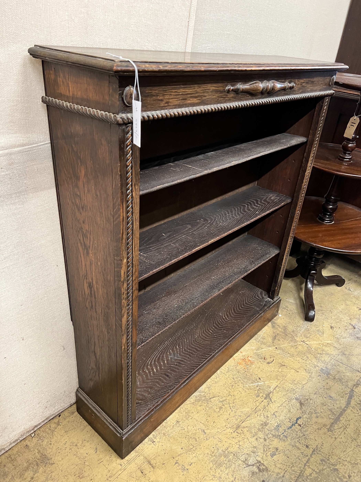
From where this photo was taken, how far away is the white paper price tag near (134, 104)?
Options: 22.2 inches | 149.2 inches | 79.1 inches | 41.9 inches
41.9 inches
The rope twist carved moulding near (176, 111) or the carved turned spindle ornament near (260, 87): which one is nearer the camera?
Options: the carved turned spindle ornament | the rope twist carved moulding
the rope twist carved moulding
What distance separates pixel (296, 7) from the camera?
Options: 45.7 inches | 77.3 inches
77.3 inches
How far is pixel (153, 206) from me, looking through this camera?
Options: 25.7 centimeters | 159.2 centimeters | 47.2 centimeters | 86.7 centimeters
159.2 centimeters
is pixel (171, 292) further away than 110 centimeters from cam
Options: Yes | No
Yes
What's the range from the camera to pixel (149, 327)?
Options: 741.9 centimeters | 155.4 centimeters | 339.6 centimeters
155.4 centimeters
